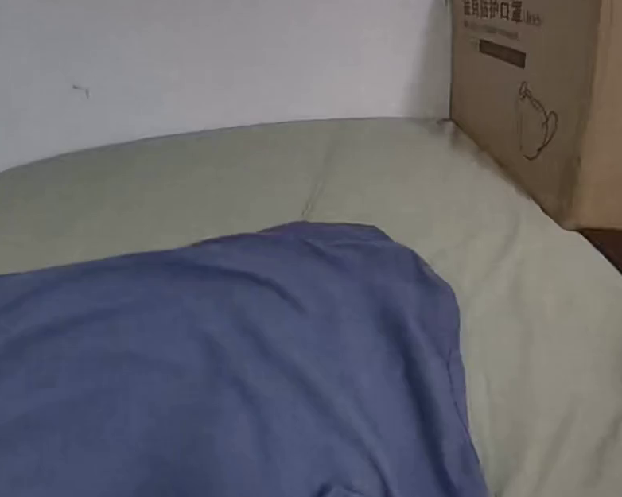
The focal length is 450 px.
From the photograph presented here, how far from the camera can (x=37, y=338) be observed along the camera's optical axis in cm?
41.6

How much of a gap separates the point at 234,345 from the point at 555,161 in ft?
1.81

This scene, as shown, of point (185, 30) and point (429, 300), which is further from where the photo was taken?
point (185, 30)

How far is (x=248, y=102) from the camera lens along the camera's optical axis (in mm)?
1095

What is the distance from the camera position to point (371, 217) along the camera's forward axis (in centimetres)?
62.5

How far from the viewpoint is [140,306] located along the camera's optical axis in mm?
452

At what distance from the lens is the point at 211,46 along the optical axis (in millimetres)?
1020

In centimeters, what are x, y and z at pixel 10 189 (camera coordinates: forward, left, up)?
(91.0, 69.6, 17.0)

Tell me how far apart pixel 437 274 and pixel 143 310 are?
0.31m

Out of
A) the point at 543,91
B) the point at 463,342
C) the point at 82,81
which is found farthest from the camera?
the point at 82,81

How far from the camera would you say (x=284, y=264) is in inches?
19.13

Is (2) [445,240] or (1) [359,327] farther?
(2) [445,240]

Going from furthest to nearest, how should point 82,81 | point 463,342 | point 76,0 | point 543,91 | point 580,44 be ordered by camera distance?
point 82,81
point 76,0
point 543,91
point 580,44
point 463,342

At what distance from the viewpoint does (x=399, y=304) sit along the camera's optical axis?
42.2 centimetres

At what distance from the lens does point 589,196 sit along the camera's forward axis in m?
0.59

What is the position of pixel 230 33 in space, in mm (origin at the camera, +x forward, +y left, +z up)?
(1007, 172, 520)

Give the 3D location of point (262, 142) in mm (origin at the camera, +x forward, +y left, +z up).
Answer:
(965, 100, 230)

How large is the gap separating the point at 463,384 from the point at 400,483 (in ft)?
0.35

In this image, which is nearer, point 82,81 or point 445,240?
point 445,240

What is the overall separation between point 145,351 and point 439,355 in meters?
0.27

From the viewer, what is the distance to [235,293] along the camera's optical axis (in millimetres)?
458

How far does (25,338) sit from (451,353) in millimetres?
434

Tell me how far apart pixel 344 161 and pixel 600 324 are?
20.61 inches
